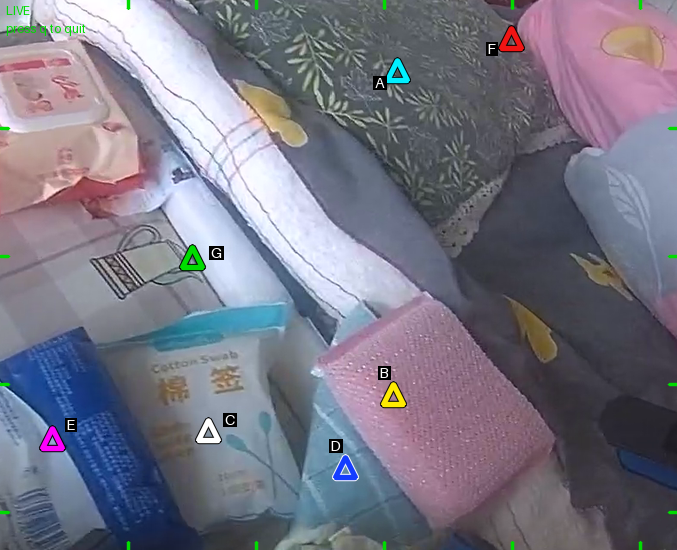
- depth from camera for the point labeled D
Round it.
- 31 centimeters
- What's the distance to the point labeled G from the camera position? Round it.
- 44 centimeters
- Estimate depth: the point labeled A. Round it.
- 52 centimeters
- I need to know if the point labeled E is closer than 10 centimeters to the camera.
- nope
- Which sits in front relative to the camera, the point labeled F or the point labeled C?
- the point labeled C
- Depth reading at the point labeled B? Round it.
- 30 centimeters
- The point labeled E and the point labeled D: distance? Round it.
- 14 centimeters
